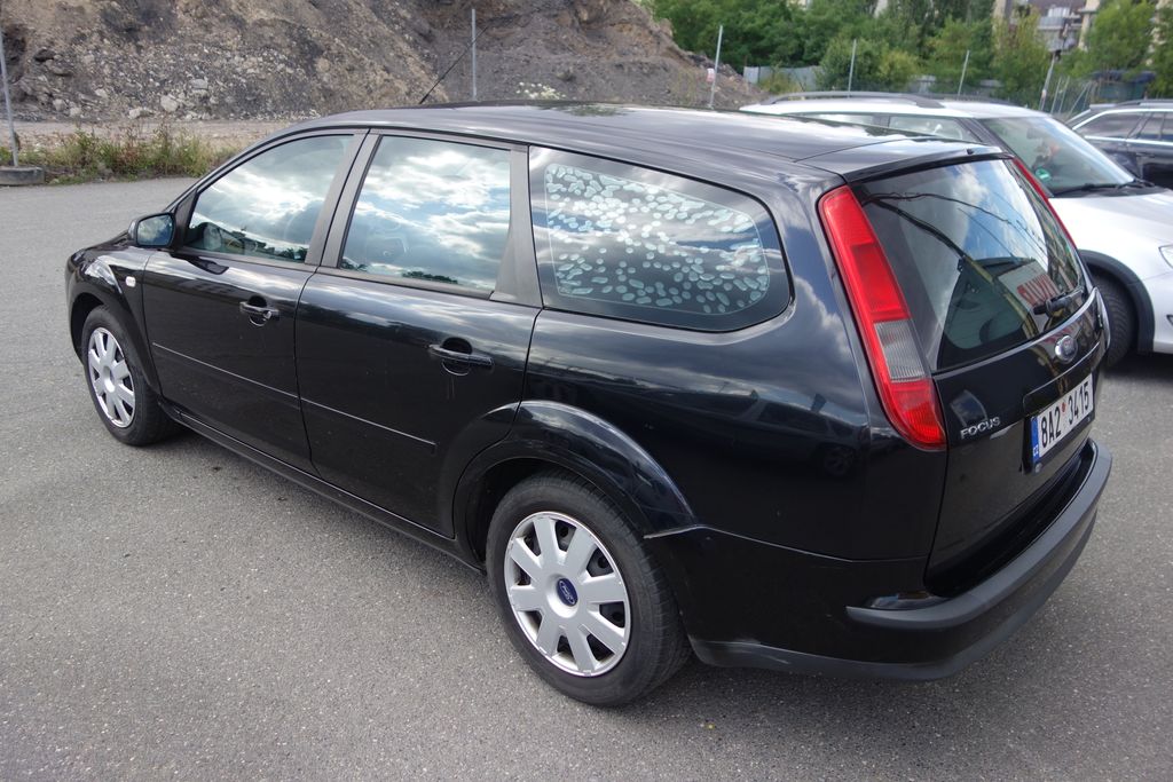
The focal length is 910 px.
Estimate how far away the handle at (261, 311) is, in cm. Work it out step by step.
Endpoints: (239, 308), (278, 317)
Actual span: about 12.7 cm
Span in the image = sqrt((278 - 239)^2 + (317 - 308)^2) = 40 px
Depth = focal length * actual span / span in the image = 910 * 12.7 / 40 = 288.9 cm
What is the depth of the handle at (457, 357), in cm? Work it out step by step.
Endpoints: (429, 350), (493, 365)
Actual span: about 17.0 cm
Span in the image = sqrt((493 - 429)^2 + (365 - 350)^2) = 66 px
Depth = focal length * actual span / span in the image = 910 * 17.0 / 66 = 234.4 cm
